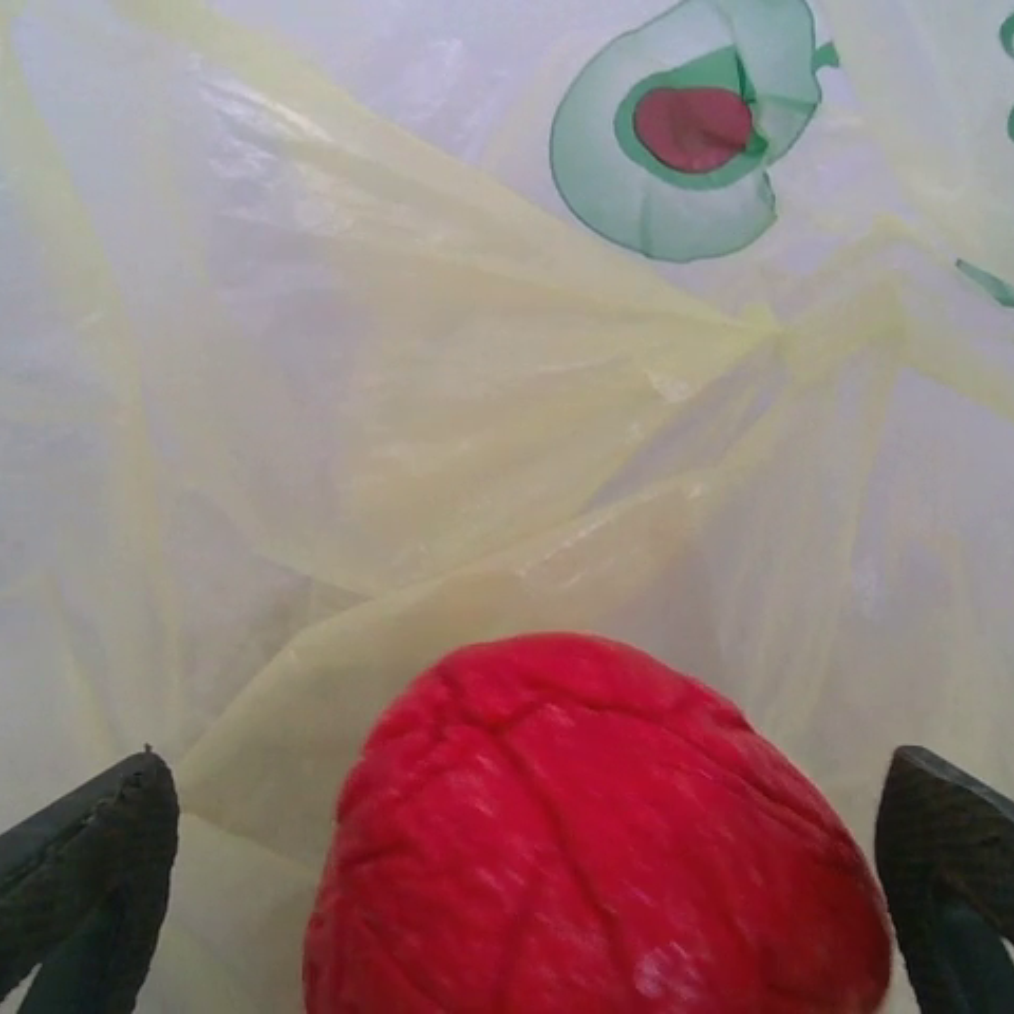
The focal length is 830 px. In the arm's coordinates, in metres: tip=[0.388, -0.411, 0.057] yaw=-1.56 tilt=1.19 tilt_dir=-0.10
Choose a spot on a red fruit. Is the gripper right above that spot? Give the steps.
Red fruit: at (603, 846)
Where the gripper would land: (526, 795)
Offset right in the picture ≈ 0.005 m
Offset up in the picture ≈ -0.009 m
Picture right, in the arm's axes = (cos(yaw), sin(yaw)) = (cos(-1.56), sin(-1.56)) = (0.011, -1.000)
Picture up, in the arm's axes = (-sin(yaw), cos(yaw)) = (1.000, 0.011)
Move = offset right × picture right + offset up × picture up = 0.005 × (0.011, -1.000) + (-0.009) × (1.000, 0.011) = (-0.009, -0.005) m
Goal = tip + move = (0.388, -0.411) + (-0.009, -0.005) = (0.379, -0.416) m
Distance to move = √((-0.009)² + (-0.005)²) = 0.010 m
Lined up (within 0.02 m)? 0.010 < 0.02, so yes
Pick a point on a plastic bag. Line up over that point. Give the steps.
Plastic bag: at (370, 423)
Where the gripper would land: (526, 795)
Offset right in the picture ≈ -0.023 m
Offset up in the picture ≈ 0.103 m
Picture right, in the arm's axes = (cos(yaw), sin(yaw)) = (cos(-1.56), sin(-1.56)) = (0.011, -1.000)
Picture up, in the arm's axes = (-sin(yaw), cos(yaw)) = (1.000, 0.011)
Move = offset right × picture right + offset up × picture up = -0.023 × (0.011, -1.000) + 0.103 × (1.000, 0.011) = (0.103, 0.024) m
Goal = tip + move = (0.388, -0.411) + (0.103, 0.024) = (0.491, -0.387) m
Distance to move = √(0.103² + 0.024²) = 0.106 m
Already lined up (within 0.02 m)? 0.106 ≥ 0.02, so no
